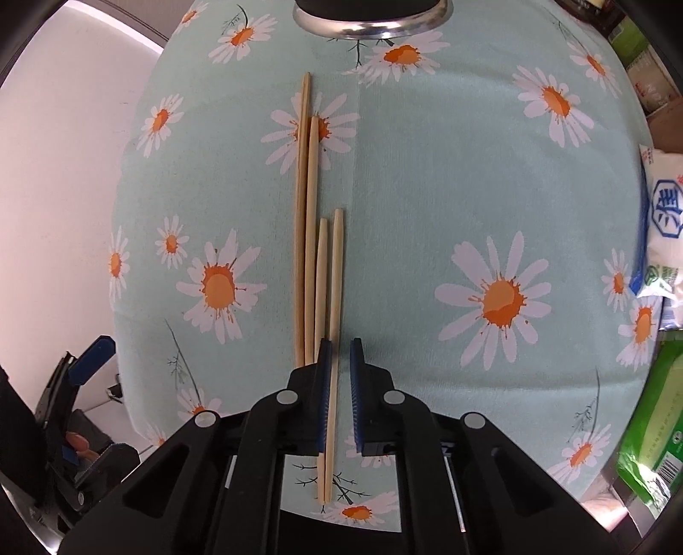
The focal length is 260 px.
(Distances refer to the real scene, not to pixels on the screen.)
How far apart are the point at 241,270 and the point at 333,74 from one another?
0.127 meters

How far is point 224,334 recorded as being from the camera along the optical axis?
0.146 m

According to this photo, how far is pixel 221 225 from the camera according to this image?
0.462ft

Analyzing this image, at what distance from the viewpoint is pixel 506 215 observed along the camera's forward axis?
105 mm

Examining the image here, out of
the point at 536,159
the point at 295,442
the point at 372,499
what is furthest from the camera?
the point at 372,499

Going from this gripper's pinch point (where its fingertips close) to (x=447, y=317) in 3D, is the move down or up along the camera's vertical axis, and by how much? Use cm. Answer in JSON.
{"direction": "up", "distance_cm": 2.0}

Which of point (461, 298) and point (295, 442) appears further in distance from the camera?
point (461, 298)

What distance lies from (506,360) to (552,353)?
0.031 m

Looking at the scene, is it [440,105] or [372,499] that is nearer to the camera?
[440,105]

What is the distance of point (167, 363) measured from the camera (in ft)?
0.537

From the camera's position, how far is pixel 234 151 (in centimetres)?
13.6

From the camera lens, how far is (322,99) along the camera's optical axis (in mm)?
121

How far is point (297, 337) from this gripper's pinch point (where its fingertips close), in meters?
0.025

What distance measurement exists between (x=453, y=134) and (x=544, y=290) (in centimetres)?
9.1

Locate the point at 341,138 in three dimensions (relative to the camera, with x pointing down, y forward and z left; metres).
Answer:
(-0.074, 0.121, -0.001)

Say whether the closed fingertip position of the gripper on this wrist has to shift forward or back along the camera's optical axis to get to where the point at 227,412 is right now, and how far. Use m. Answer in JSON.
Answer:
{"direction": "forward", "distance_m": 0.024}

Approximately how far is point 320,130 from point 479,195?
0.289ft

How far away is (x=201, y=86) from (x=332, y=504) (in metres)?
0.332

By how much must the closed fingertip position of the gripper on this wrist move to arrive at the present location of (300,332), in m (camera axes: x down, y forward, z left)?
(-0.011, 0.004, 0.021)

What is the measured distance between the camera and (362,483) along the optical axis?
0.443ft

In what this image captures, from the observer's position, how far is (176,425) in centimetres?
17.1

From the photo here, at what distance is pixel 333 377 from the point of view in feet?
0.429

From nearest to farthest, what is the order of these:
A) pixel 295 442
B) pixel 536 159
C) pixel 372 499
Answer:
1. pixel 295 442
2. pixel 536 159
3. pixel 372 499

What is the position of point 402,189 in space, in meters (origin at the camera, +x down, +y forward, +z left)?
(-0.044, 0.117, -0.030)

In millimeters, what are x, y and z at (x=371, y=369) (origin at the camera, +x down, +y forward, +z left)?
(34, 99, -13)

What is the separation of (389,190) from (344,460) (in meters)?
0.156
